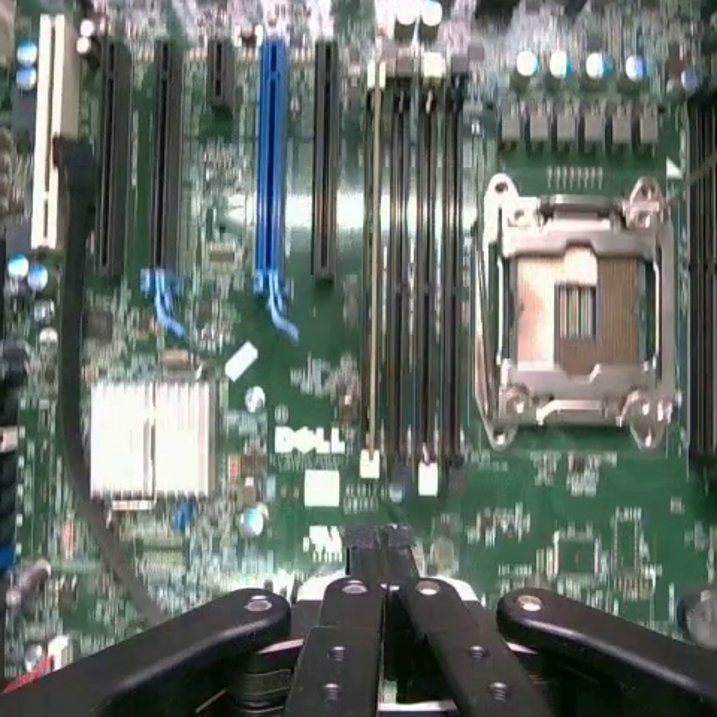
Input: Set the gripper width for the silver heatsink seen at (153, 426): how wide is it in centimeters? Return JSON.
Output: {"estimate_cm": 4.6}
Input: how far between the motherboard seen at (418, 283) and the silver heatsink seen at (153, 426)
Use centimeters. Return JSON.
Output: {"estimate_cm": 11.2}
